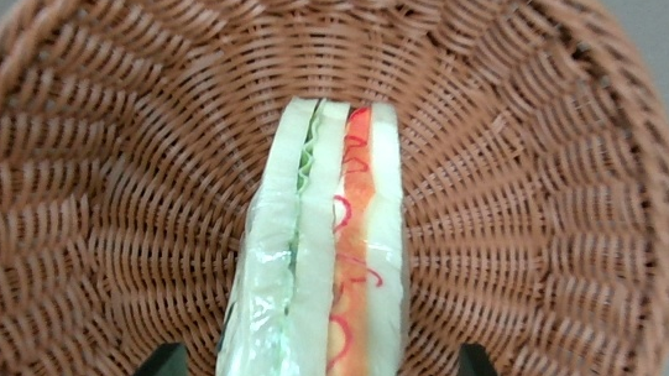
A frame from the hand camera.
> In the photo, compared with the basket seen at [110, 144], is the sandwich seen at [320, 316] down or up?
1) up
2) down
2
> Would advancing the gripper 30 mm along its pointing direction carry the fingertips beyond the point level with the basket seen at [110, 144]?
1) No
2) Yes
1
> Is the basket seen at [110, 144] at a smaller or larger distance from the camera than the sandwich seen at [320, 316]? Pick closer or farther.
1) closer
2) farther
2
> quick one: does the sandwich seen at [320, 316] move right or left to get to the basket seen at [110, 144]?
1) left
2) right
1
